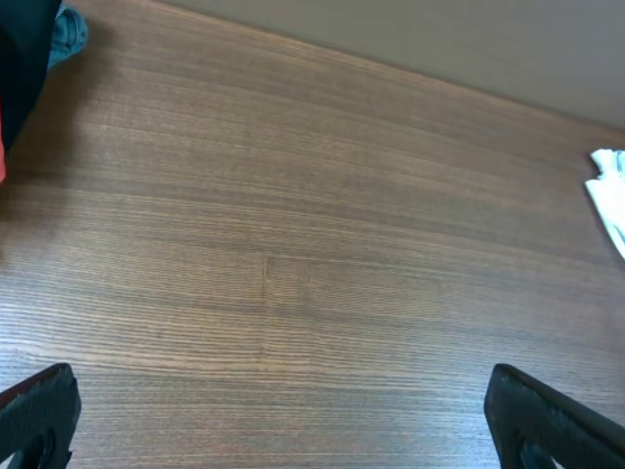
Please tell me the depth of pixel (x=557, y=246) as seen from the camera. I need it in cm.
The depth is 48.3 centimeters.
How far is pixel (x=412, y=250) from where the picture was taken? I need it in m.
I'd estimate 0.410 meters.
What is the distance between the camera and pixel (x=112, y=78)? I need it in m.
About 0.379 meters from the camera.
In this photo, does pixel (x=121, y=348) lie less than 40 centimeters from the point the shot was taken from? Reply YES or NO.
YES.
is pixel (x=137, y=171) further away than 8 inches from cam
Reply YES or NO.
YES.
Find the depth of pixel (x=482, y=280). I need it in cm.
Somewhere near 42.4 centimeters.
